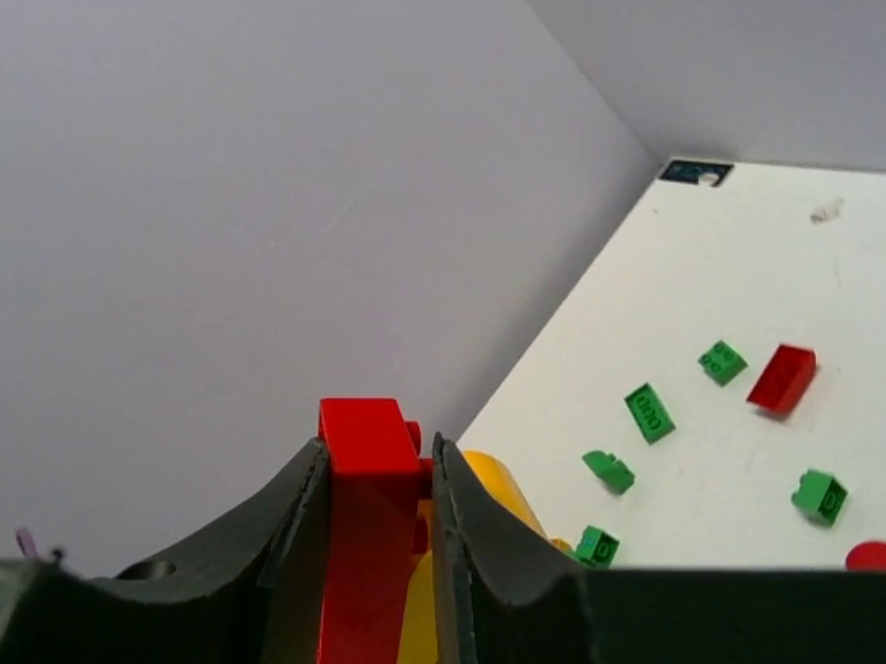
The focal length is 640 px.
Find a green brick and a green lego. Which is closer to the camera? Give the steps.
Green brick: pixel (651, 418), depth ≈ 66.8 cm
Green lego: pixel (819, 496), depth ≈ 48.6 cm
Comparison: 48.6 < 66.8
Closer to the camera: green lego
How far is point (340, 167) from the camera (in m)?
0.760
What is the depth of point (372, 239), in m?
0.805
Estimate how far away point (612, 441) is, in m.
0.705
